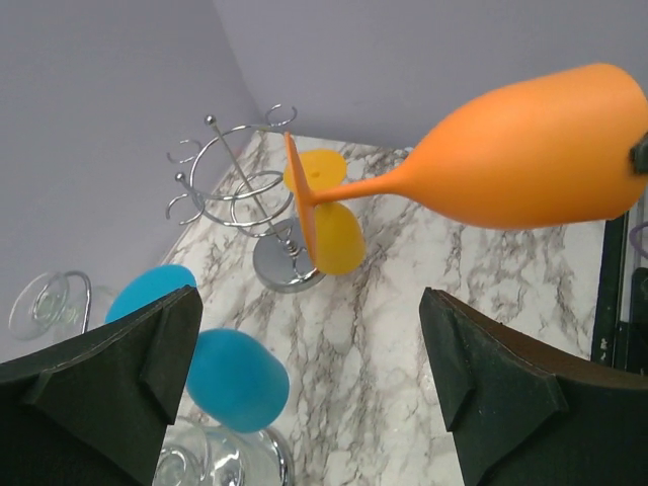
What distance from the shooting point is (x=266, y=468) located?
1.643 ft

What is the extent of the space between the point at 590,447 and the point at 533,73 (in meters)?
0.681

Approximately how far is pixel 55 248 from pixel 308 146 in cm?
50.8

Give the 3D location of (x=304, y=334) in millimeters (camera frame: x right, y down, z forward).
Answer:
(-36, 134, 615)

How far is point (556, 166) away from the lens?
0.181 metres

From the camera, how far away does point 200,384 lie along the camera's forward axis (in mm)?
326

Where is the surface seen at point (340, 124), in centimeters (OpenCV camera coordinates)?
(2.9, -26.8, 85.7)

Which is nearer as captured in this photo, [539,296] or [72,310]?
[72,310]

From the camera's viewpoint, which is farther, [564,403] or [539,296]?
[539,296]

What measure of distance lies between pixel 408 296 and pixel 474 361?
525 millimetres

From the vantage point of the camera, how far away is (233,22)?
0.753 metres

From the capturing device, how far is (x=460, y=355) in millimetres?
109

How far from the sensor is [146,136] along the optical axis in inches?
26.61

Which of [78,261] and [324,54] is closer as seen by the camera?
[78,261]

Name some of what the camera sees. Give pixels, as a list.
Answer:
- blue glass (238, 380)
- yellow glass (332, 229)

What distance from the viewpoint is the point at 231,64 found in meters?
0.814

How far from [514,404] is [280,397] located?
328 millimetres

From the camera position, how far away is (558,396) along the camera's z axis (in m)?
0.063
